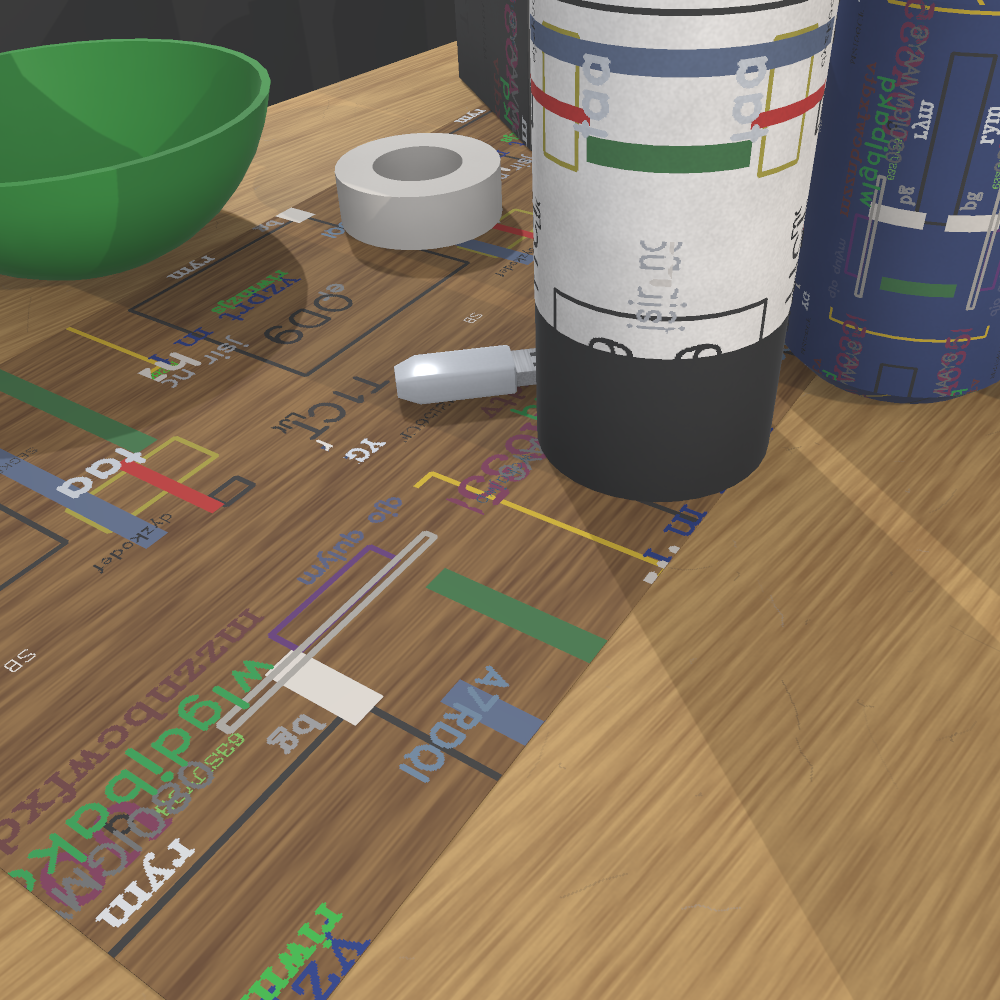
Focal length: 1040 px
Input: Camera-to-bowl near [112, 125] range? Use a full sentence.
Output: From the lens, the bowl near [112, 125] is about 404 millimeters away.
Input: Quick sanity check: the plug near [465, 374] more than 200 millimeters out from the camera? (Y/N)
Output: Y
Input: Which of the two, point [922, 287] or point [427, 846], is further from the camera? Use a full sentence.
Output: Out of point [922, 287] and point [427, 846], the one further from the camera is point [922, 287].
Input: How far apart, point to point, are point [922, 287] and point [781, 6]? Use a full sentence.
Output: distance from point [922, 287] to point [781, 6] is roughly 93 millimeters
Input: whats closer to the camera point [781, 6] or point [910, 302]
Use a full sentence.
Output: Comparing point [781, 6] with point [910, 302], the nearer to the camera is point [781, 6].
Input: which is nearer, point [846, 15] or point [449, 338]
Use a full sentence.
Output: Between point [846, 15] and point [449, 338], the one that comes first in depth is point [846, 15].
Input: What's the range from the camera to point [764, 374]? Use a full sentence.
Output: Point [764, 374] lies at roughly 238 millimeters from the camera.
